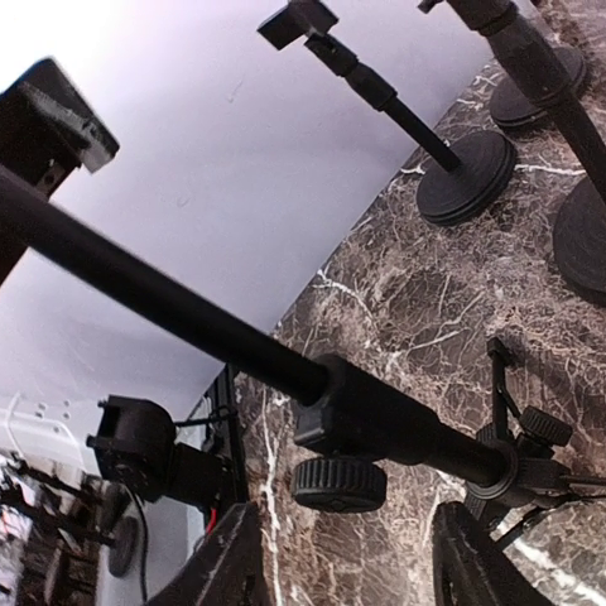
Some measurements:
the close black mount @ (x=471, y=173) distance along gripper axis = 0.305 m
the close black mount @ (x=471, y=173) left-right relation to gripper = right
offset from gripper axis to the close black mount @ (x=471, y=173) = right by 0.107 m, up by 0.037 m
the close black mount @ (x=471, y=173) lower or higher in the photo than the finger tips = higher
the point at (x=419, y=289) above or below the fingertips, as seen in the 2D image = above
